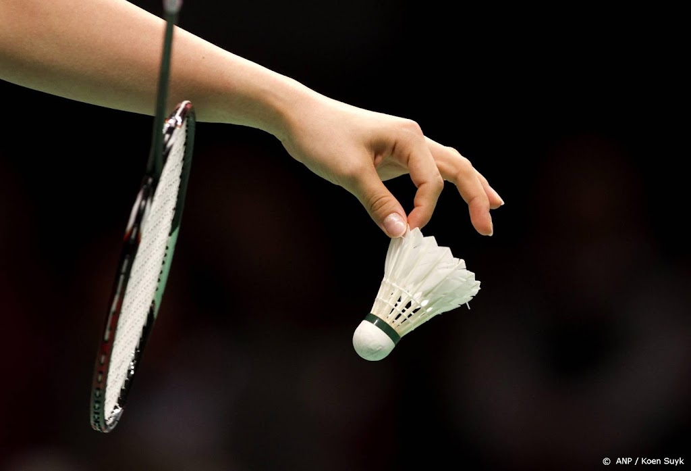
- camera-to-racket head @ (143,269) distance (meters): 0.651
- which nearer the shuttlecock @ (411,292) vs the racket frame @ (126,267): racket frame
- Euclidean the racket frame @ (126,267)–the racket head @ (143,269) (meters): 0.064
